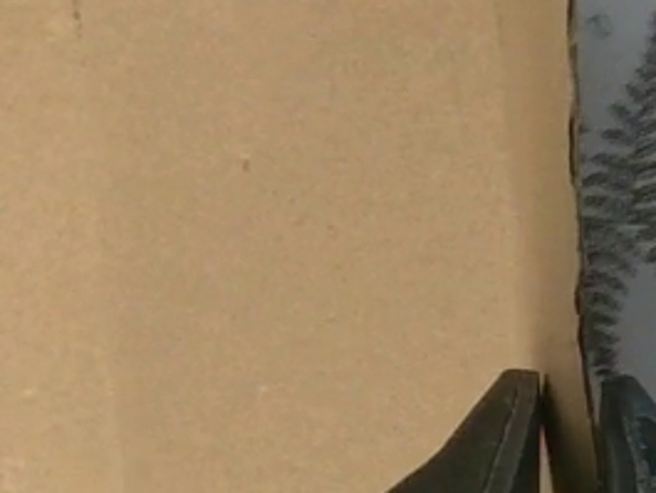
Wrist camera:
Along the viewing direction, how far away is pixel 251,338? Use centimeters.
About 19.9 centimeters.
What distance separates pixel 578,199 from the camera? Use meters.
About 0.164 meters.
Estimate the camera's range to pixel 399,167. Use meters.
About 0.181 meters.
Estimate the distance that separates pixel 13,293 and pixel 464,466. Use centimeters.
About 14.1 centimeters.
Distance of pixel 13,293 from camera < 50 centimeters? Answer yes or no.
Yes.
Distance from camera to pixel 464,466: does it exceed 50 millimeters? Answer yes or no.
Yes.
